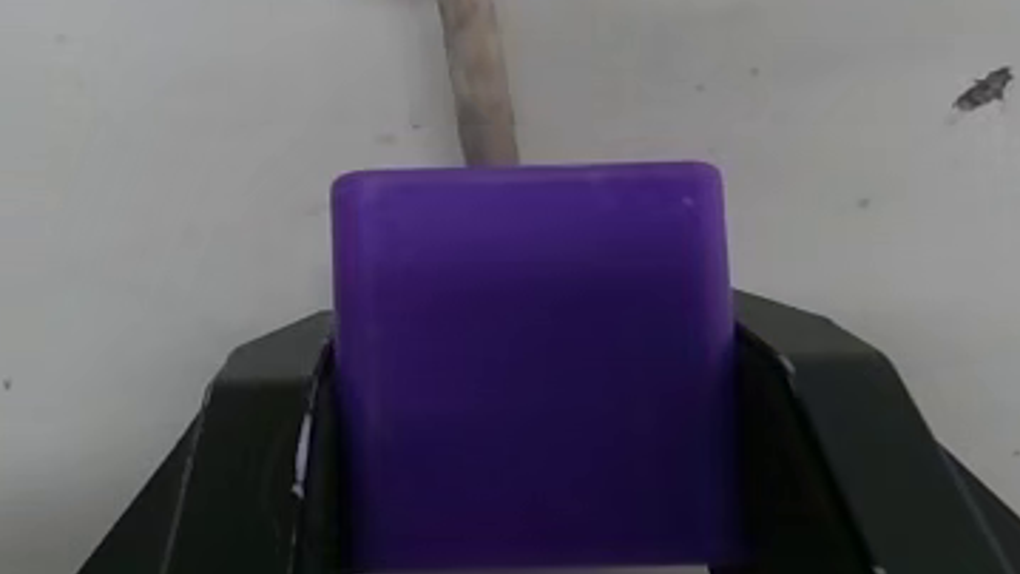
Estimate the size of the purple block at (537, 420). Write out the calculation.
True size ~ 2.8 cm
Endpoints: (530, 165), (541, 566)
Size in the image = sqrt((541 - 530)**2 + (566 - 165)**2) = 401 px
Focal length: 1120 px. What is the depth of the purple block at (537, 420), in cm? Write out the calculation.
Depth = focal length * true size / size in the image = 1120 * 2.8 / 401 = 7.8 cm
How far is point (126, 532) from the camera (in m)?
0.068
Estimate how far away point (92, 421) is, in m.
0.103
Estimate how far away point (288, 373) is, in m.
0.080
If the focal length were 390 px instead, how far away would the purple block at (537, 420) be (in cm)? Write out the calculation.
Depth = focal length * true size / size in the image = 390 * 2.8 / 401 = 2.7 cm
